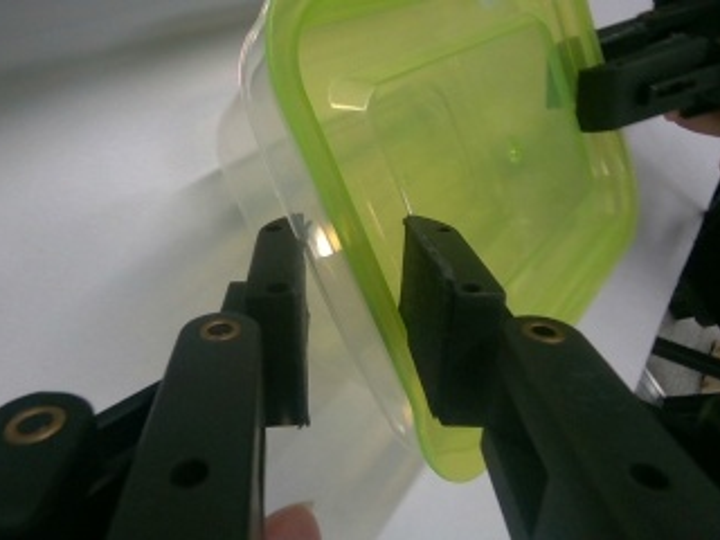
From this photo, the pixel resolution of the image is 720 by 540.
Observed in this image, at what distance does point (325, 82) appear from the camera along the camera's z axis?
0.542 ft

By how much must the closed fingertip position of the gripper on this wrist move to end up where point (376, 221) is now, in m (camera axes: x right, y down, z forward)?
(0.005, -0.019, 0.062)

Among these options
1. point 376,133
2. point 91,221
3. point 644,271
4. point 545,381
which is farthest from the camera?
point 644,271

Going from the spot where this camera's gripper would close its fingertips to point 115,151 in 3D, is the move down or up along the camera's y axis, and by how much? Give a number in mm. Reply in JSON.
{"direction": "up", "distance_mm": 36}

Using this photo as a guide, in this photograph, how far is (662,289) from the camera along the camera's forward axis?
0.955 ft

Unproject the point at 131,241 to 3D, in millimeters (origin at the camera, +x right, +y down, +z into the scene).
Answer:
(-62, -8, 128)

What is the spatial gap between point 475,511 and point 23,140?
176mm

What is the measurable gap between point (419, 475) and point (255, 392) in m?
0.113

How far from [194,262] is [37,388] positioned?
50 mm

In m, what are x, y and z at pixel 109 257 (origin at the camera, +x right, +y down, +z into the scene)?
(-0.066, -0.003, 0.123)

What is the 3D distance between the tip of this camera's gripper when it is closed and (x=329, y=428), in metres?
0.057

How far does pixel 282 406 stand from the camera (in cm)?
8.4

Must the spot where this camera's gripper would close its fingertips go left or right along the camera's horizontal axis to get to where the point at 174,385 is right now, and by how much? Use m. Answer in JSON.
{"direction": "left", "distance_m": 0.025}

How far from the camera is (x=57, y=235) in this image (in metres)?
0.117

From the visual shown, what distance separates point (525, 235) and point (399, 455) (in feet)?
0.369

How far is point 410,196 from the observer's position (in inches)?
7.22

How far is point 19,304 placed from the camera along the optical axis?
0.354 feet

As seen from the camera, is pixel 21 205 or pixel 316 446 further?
pixel 316 446

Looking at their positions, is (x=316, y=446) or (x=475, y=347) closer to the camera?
(x=475, y=347)

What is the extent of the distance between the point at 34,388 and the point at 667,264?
1.071 feet

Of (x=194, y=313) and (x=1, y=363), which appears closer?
(x=1, y=363)

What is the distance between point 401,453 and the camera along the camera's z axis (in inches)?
6.15

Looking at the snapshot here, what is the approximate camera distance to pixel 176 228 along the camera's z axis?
0.448 feet

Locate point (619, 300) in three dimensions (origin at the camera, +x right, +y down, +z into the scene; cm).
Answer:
(13.4, 1.6, 26.4)

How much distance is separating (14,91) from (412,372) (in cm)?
12.5

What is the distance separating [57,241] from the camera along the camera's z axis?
117 millimetres

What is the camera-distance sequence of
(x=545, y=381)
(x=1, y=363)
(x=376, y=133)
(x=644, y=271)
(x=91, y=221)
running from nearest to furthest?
(x=545, y=381) → (x=1, y=363) → (x=91, y=221) → (x=376, y=133) → (x=644, y=271)
